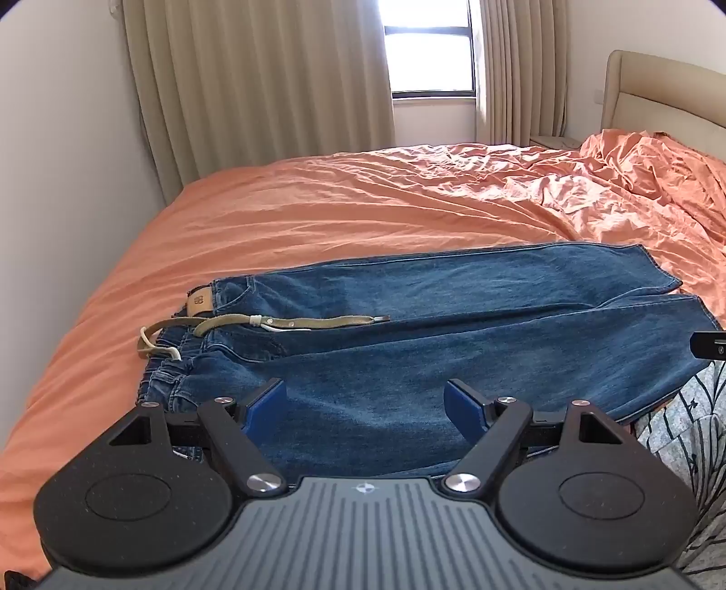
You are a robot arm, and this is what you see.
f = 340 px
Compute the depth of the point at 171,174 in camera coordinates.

roughly 1.65 m

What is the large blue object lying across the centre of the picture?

A pair of jeans

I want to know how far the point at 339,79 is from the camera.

roughly 1.50 m

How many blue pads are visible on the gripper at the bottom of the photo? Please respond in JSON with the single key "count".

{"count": 2}

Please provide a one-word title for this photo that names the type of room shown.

Bedroom

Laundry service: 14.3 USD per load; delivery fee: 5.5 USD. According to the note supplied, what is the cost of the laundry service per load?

14.3 USD

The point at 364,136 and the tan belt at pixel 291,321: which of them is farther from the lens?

the point at 364,136

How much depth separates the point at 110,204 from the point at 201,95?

roughly 0.24 m

